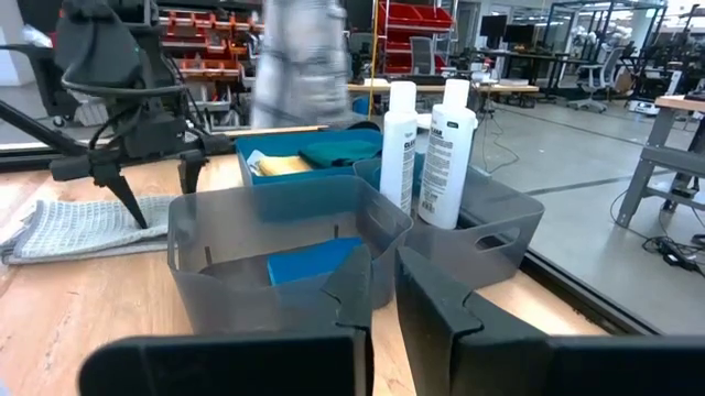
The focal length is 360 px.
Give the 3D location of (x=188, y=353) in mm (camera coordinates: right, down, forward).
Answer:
(-16, 15, 35)

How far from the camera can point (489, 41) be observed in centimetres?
488.9

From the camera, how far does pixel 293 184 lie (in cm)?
38.1

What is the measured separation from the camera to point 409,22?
4588mm

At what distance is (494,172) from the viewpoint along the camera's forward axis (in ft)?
10.31

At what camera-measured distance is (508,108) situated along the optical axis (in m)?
5.49

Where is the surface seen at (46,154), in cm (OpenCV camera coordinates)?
(-54.6, -8.3, 62.6)

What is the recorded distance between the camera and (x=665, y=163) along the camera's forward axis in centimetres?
201.4

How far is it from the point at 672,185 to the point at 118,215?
2.98 m

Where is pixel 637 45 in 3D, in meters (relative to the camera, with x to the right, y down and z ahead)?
(3.872, -2.134, 4.835)

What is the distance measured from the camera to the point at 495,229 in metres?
0.33

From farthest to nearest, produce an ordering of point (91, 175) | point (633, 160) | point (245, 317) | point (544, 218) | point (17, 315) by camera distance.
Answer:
point (633, 160) → point (544, 218) → point (91, 175) → point (17, 315) → point (245, 317)

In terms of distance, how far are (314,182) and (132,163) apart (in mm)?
211

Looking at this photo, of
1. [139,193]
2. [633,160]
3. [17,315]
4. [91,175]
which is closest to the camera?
[17,315]

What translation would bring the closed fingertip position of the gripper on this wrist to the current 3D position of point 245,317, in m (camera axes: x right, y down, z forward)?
(-0.091, 0.067, 0.151)

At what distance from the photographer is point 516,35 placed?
190.84 inches

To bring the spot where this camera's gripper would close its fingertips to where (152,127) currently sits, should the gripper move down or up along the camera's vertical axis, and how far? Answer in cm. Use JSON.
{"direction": "up", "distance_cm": 9.7}

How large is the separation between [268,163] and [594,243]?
2.21m

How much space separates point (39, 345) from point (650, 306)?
2.10 metres

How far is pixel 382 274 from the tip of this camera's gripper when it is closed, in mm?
203

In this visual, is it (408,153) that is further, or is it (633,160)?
(633,160)

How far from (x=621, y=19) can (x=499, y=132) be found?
8.134 feet

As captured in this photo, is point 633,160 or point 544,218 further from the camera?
point 633,160

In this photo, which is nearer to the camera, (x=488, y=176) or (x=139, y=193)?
(x=488, y=176)

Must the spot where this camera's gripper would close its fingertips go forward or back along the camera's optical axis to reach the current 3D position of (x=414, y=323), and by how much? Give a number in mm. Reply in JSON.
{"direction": "back", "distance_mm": 29}

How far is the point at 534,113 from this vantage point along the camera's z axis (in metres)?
5.30

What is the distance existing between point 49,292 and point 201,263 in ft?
0.44
